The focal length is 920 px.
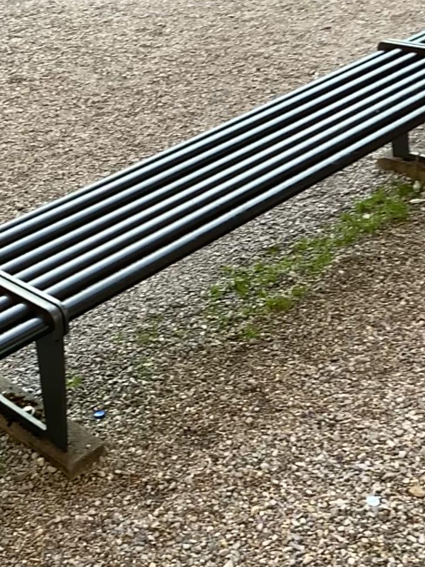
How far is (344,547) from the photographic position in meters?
2.03

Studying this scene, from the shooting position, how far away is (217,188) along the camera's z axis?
2567 millimetres

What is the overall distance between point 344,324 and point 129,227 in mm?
783

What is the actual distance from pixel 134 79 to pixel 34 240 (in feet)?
8.81

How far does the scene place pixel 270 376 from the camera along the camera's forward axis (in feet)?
8.54

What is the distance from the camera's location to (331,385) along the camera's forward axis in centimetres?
255

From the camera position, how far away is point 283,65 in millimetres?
4934

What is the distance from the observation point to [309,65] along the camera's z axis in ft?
16.2

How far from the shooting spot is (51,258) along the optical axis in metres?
2.28

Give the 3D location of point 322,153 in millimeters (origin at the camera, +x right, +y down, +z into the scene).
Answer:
(327, -387, 2772)

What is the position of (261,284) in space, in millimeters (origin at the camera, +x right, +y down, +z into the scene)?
(158, 4, 3003)

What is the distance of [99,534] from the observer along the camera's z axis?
2123mm

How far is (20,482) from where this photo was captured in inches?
90.5

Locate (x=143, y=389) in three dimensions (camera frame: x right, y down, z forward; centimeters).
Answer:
(-19, 30, 258)
